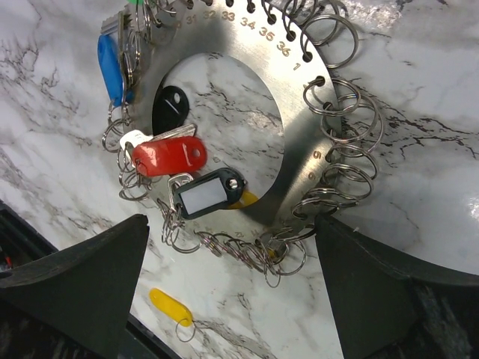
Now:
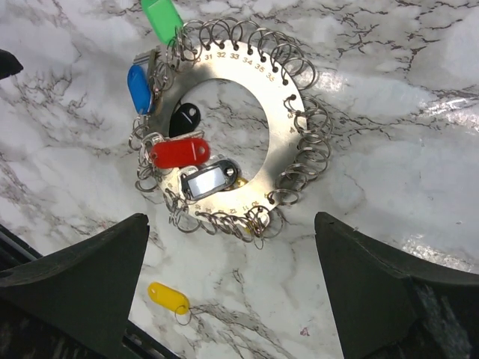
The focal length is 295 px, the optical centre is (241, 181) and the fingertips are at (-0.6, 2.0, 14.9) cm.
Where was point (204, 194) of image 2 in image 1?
[202, 211]
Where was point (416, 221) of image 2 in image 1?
out of view
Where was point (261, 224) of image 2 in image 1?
[275, 254]
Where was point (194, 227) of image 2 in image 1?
[192, 247]
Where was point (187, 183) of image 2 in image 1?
[180, 196]
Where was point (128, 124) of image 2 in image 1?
[105, 111]
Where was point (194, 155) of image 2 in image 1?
[187, 160]
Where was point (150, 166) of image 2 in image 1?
[135, 171]
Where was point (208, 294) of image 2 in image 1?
[212, 312]
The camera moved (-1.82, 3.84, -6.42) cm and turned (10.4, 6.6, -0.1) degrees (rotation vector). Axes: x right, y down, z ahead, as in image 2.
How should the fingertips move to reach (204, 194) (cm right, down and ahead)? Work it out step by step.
Match in image 1: (202, 211)
Lens distortion: small
Without the rotation = (202, 211) rotated by (-10.4, -6.6, 0.1) degrees = (164, 268)
Shift in y = 268 - 194 = 74 px
Pixels from centre = 268 - 181 = 87 px
Depth = (focal length · move down - pixels from centre · move ahead) / shift = (295 · 3.84 - 87 · (-6.42)) / 74 = (1132.8 - (-558.54)) / 74 = 1691.34 / 74 = 22.9 cm
Right of the camera = (x - centre x) · depth / focal length = (204 - 241) · 22.9 / 295 = -2.9 cm
Down from the camera = (y - centre y) · depth / focal length = (194 - 181) · 22.9 / 295 = 1.0 cm
From the fingertips = (right, down, depth) - fingertips = (-2.9, 1.0, 22.9) - (-0.6, 2.0, 14.9) = (-2.3, -1.0, 8.0) cm
Would closing now pinch that exact spot? no
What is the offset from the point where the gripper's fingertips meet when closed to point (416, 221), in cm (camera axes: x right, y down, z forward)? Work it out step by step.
Match in image 1: out of view, so can't triangulate
Depth by eye ≈ 18.5 cm
Right of the camera = (x - centre x) · depth / focal length = (416 - 241) · 18.5 / 295 = 11.0 cm
Down from the camera = (y - centre y) · depth / focal length = (221 - 181) · 18.5 / 295 = 2.5 cm
From the fingertips = (right, down, depth) - fingertips = (11.0, 2.5, 18.5) - (-0.6, 2.0, 14.9) = (11.6, 0.5, 3.6) cm
Would closing now pinch that exact spot? no
